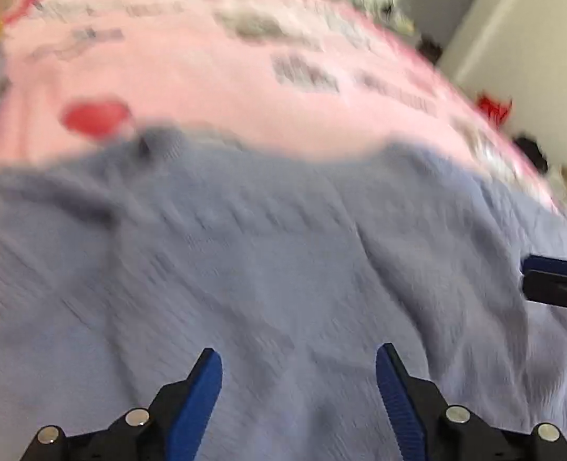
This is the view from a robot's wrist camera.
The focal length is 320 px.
For the rumpled grey-blue knit garment at pixel (253, 280) and the pink printed blanket at pixel (212, 91), which is farther from the camera?
The pink printed blanket.
Depth estimate for the surface at (135, 335), please.
Around 5.8in.
Which is nearer to us in this shot, the surface at (439, 13) or the surface at (229, 370)?
It looks like the surface at (229, 370) is nearer.
Does the surface at (519, 444) or the surface at (99, 280) sit farther from the camera?
The more distant is the surface at (99, 280).
Find the distance between the surface at (229, 328) and the camera.
Maybe 6.5in.
Depth estimate for the surface at (224, 359), please.
Approximately 6.0in.
